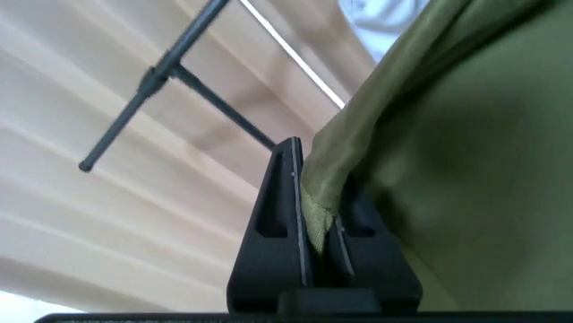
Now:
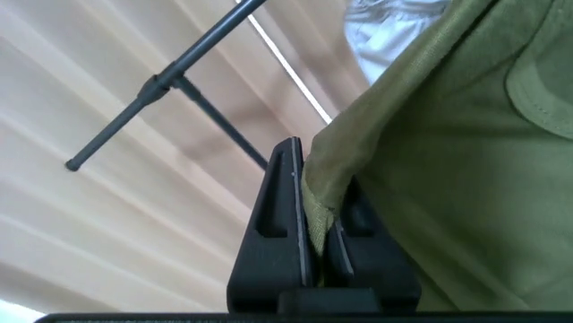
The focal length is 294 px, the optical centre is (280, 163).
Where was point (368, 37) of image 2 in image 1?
[363, 4]
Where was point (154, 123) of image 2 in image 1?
[159, 117]
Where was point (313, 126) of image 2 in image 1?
[320, 105]
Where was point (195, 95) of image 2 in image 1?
[195, 83]
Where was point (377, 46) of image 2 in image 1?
[374, 12]
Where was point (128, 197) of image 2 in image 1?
[143, 193]
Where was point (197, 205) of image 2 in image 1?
[211, 195]
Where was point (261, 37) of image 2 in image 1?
[255, 16]
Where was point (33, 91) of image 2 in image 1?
[38, 99]
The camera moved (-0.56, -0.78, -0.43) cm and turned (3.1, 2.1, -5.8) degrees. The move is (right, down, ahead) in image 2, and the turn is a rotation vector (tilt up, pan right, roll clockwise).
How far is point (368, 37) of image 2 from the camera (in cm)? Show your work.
In image 1: (363, 4)
Lens distortion: small
With the camera's turn undone = (363, 4) rotated by (-3.1, -2.1, 5.8) degrees = (364, 34)
Shift in x = 364 - 368 = -4 px, too small to triangulate
Depth ≈ 55.8 cm
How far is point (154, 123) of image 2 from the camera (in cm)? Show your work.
In image 1: (159, 117)
Lens distortion: small
With the camera's turn undone = (159, 117) rotated by (-3.1, -2.1, 5.8) degrees = (152, 120)
Shift in y = 120 - 123 = -3 px, too small to triangulate
Depth ≈ 82.2 cm
